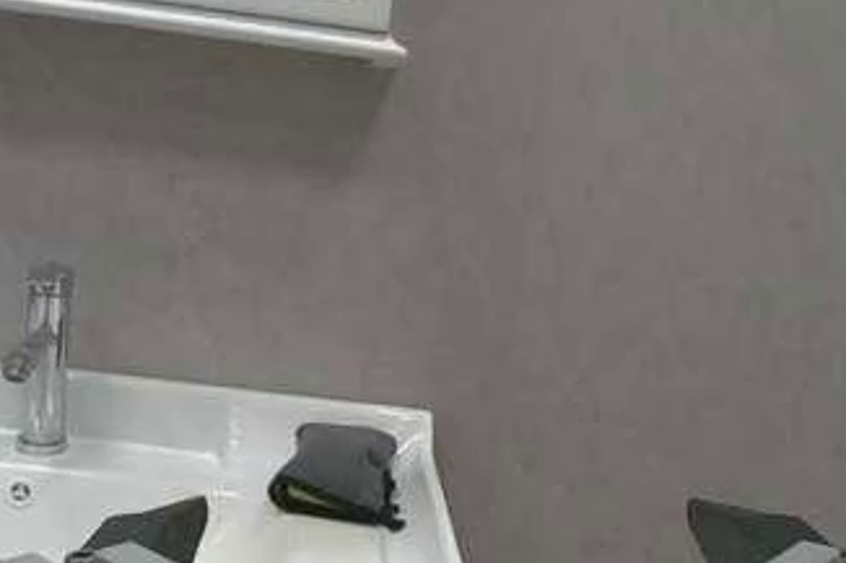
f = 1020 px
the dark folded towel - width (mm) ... 108
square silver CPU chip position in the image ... Not in this picture.
